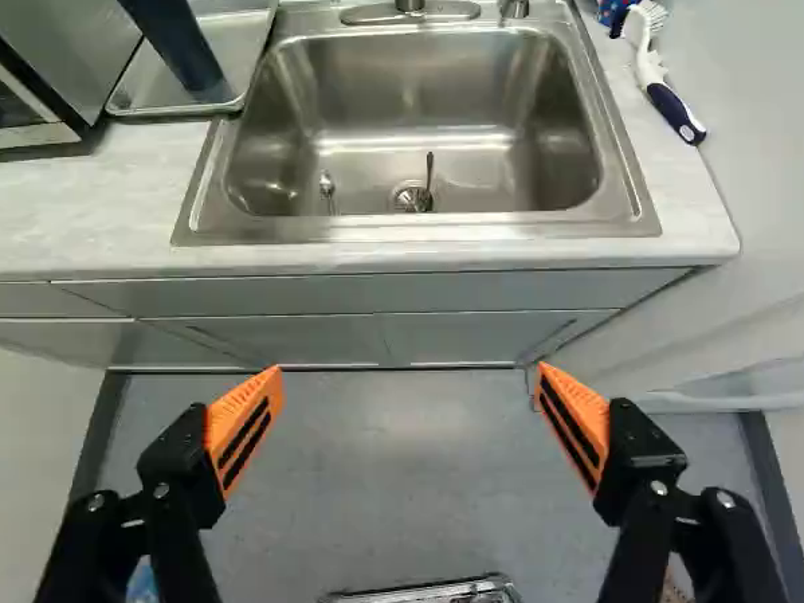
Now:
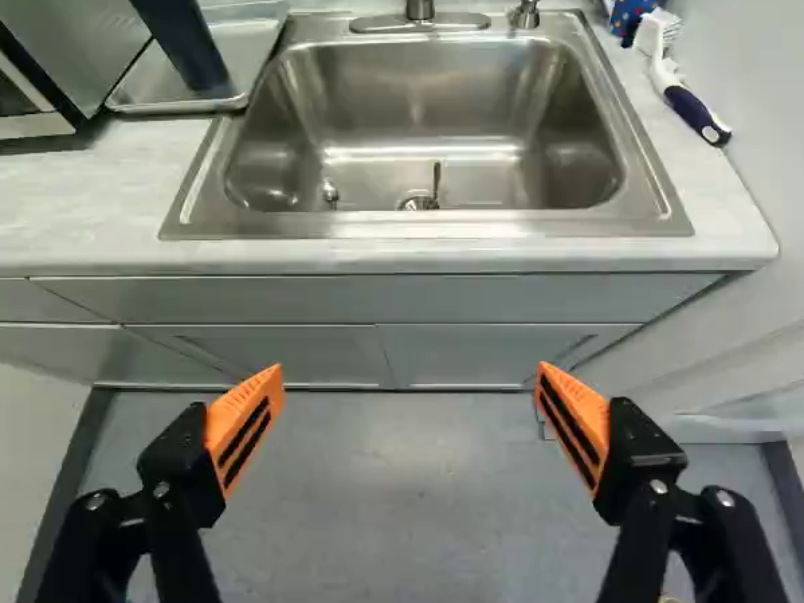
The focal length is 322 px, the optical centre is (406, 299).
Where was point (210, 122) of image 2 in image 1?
[209, 125]
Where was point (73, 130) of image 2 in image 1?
[77, 139]
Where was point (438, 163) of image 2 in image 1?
[431, 153]
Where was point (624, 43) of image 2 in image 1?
[612, 34]
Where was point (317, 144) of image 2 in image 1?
[311, 136]
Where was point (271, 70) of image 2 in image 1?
[264, 66]
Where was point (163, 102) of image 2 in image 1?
[161, 107]
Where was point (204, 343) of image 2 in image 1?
[214, 332]
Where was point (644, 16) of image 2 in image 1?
[632, 8]
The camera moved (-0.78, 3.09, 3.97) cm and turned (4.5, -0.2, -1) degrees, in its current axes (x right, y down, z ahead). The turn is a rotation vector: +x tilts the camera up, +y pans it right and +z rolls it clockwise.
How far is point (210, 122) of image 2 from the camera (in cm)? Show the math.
Same point in image 1: (209, 125)
Lens distortion: small
With the camera's turn undone = (209, 125) rotated by (-4.5, 0.2, 1) degrees = (221, 154)
Shift in y = 154 - 122 = 32 px
Pixels from centre = 154 - 299 = -145 px
Depth = (focal length * move down - pixels from centre * move ahead) / shift = (322 * 3.09 - (-145) * 3.97) / 32 = (994.98 - (-575.65)) / 32 = 1570.63 / 32 = 49.1 cm
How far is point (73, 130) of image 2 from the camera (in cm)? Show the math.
Same point in image 1: (77, 139)
Lens distortion: too large to triangulate
Depth by eye ~ 44.6 cm
